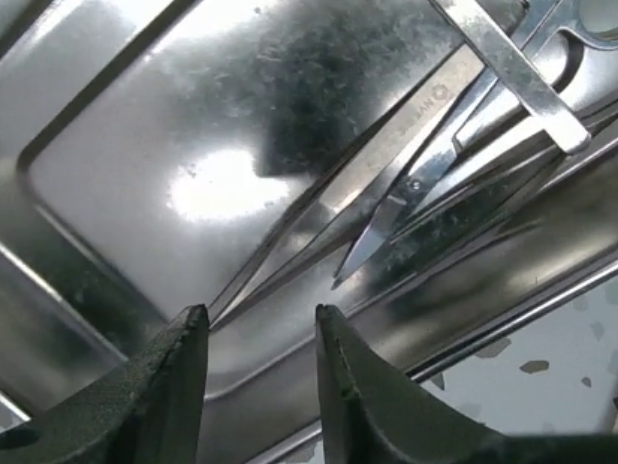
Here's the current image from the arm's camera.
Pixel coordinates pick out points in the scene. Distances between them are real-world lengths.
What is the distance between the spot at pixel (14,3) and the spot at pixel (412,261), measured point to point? 148 mm.
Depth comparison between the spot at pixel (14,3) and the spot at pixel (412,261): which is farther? The spot at pixel (412,261).
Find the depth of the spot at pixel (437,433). 73 mm.
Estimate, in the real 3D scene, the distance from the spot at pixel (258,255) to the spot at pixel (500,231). 83 mm.
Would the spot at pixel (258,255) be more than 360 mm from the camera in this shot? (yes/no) No.
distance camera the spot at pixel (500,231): 193 mm.
